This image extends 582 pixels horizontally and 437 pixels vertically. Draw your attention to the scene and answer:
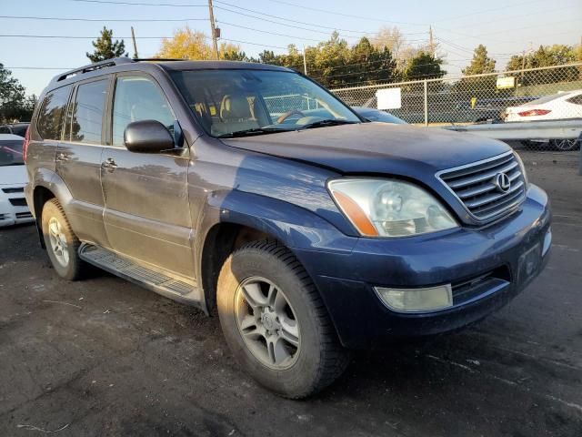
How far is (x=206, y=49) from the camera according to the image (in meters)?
52.6

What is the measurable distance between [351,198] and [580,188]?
6.50m

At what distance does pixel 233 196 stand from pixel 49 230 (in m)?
3.16

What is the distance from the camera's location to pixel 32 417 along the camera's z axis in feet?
8.32

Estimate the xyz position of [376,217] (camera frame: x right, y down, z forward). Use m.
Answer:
(0.39, -0.01, 2.12)

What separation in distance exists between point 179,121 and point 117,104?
0.93 meters

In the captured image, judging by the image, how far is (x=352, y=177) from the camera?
2211 mm

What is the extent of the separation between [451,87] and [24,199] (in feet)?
37.6

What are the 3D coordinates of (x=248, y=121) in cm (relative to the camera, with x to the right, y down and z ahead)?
(-28, -65, 315)

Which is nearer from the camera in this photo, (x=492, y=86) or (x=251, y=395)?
(x=251, y=395)

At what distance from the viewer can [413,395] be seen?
2.52 metres

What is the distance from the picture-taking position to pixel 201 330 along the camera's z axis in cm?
346

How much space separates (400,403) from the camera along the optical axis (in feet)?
8.05

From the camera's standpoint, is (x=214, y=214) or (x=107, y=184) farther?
(x=107, y=184)

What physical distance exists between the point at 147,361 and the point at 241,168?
1.46m

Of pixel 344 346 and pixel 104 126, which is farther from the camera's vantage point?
pixel 104 126

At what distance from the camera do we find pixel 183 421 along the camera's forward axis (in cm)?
243

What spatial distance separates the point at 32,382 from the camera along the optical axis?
2.88 m

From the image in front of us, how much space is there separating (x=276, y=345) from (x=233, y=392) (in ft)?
1.33

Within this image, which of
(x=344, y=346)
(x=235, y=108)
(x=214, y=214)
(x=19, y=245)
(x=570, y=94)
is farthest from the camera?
(x=570, y=94)

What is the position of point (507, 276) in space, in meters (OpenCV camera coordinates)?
(1.07, 0.29, 2.32)

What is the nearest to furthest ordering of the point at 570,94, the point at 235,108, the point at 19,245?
the point at 235,108 < the point at 19,245 < the point at 570,94

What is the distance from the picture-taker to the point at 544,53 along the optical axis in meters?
48.4
